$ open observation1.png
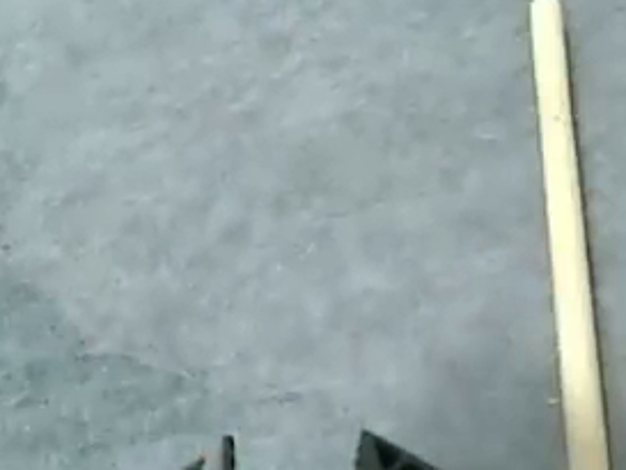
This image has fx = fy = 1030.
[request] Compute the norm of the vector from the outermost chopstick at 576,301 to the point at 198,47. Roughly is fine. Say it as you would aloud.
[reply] Ten centimetres
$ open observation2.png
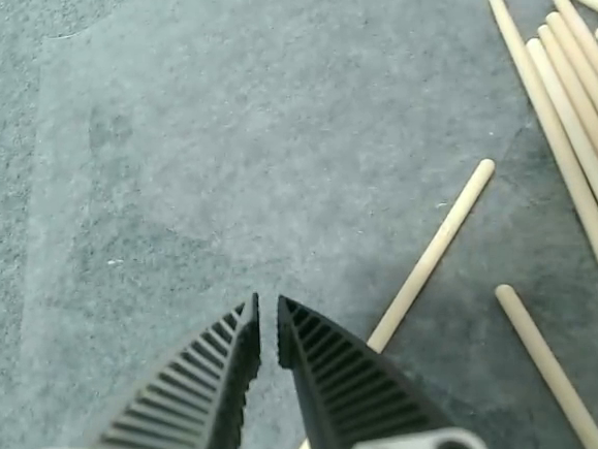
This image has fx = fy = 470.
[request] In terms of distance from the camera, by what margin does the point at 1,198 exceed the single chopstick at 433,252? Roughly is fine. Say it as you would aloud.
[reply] Eleven centimetres
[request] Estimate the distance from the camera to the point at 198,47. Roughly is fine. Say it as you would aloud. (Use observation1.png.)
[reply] Twenty-three centimetres
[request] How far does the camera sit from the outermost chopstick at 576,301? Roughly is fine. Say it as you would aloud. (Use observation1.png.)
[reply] Sixteen centimetres
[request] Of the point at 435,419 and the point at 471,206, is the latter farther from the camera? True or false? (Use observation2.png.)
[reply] True
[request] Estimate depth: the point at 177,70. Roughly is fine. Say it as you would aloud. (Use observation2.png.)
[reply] Twenty-six centimetres
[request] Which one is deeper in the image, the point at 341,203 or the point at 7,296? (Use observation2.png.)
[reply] The point at 7,296
